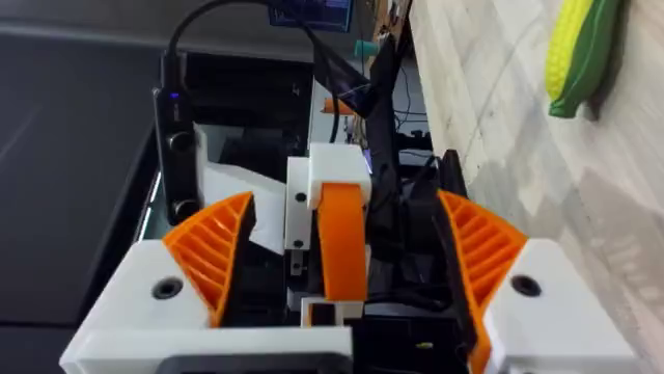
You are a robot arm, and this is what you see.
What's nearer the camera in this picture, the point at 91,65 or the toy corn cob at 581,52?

The toy corn cob at 581,52

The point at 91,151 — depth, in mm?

About 2699mm

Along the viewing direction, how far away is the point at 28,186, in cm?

About 251.4cm

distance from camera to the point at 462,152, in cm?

About 45.0cm

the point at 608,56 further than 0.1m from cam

Yes

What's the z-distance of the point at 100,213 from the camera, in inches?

About 97.4in

